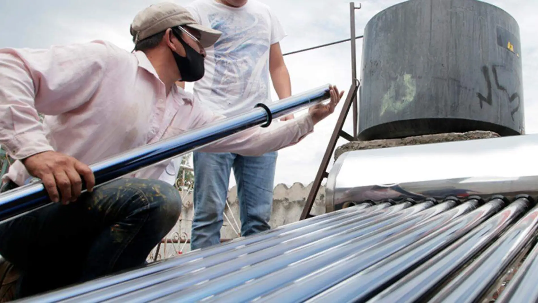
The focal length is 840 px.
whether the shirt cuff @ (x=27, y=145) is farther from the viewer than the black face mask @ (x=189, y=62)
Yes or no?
no
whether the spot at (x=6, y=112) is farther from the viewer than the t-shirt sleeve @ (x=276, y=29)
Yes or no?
no
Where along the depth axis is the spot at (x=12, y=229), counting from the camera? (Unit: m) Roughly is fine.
roughly 2.76 meters
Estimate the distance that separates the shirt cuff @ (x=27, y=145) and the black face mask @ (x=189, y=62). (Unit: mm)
roughly 878 millimeters
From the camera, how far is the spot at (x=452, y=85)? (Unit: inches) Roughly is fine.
roughly 171 inches
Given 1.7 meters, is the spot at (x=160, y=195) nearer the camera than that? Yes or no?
no
